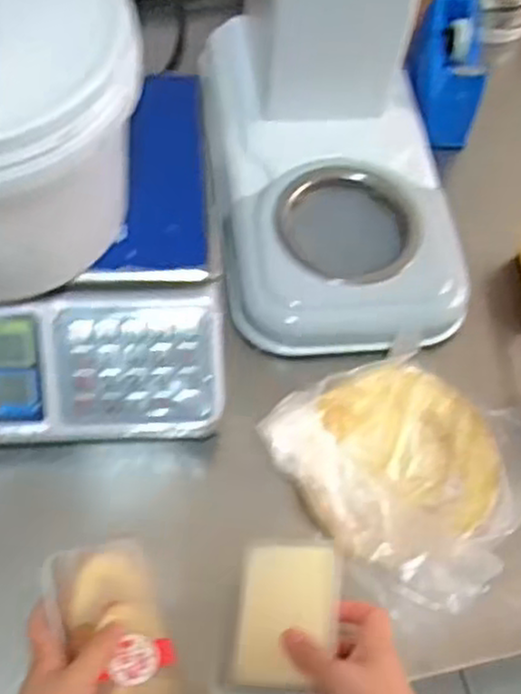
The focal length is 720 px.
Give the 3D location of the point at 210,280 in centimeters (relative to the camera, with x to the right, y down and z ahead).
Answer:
(-4.1, -5.1, 59.2)

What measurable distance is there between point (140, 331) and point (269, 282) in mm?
151

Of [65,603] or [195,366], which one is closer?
[65,603]

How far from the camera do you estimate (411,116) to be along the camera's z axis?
0.784 m

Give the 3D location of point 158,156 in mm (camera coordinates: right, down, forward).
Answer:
(-89, -161, 652)

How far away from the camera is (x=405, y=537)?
0.572 m

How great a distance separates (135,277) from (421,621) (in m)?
0.366

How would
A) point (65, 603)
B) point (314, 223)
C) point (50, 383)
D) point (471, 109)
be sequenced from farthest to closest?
point (471, 109)
point (314, 223)
point (50, 383)
point (65, 603)

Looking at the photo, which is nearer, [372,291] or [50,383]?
[50,383]

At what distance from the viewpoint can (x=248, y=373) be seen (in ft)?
2.320

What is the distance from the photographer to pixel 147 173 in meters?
0.639

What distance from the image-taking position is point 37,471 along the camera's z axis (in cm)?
59.9

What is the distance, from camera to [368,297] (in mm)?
696

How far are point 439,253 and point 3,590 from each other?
1.616ft

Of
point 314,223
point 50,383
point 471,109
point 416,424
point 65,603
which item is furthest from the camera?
point 471,109

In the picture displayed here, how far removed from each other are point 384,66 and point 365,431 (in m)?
0.347

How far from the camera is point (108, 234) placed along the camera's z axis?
1.900 ft

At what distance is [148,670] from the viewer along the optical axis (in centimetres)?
46.5

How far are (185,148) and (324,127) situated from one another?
7.18 inches

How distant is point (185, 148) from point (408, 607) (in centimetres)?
43.9

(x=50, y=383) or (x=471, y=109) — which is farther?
(x=471, y=109)

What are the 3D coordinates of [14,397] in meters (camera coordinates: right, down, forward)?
(-0.199, 0.042, 0.577)

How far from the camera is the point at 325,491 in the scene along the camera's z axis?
578 mm
